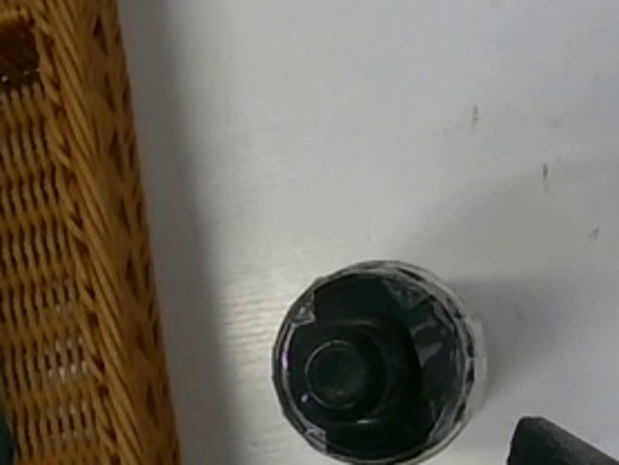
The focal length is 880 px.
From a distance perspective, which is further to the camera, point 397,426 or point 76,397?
point 76,397

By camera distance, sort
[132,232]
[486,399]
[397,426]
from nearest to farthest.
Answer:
[397,426], [486,399], [132,232]

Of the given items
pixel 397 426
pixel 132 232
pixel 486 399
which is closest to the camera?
pixel 397 426

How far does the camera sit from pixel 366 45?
369 millimetres

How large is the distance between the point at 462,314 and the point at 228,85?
17.6cm

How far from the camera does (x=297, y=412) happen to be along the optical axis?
24.6cm

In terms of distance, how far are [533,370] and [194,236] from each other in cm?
15.0

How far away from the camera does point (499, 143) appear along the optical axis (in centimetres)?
35.0

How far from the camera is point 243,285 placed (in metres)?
0.367

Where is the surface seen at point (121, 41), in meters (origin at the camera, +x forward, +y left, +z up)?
(0.390, 0.082, 0.083)

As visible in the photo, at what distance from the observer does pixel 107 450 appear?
309 millimetres

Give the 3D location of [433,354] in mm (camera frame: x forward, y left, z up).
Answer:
(238, -34, -34)

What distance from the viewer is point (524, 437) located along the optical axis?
0.142 meters

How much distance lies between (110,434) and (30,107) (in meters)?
0.163

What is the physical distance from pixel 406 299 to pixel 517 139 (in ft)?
0.432

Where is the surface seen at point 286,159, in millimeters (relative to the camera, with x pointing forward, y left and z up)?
(370, 10, 30)

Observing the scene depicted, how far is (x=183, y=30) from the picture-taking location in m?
0.389

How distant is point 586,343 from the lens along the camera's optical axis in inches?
13.06

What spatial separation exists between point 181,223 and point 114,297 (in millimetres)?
69

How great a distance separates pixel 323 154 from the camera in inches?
14.44

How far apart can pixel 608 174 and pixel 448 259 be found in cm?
6.8

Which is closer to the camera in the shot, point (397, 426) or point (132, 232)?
point (397, 426)
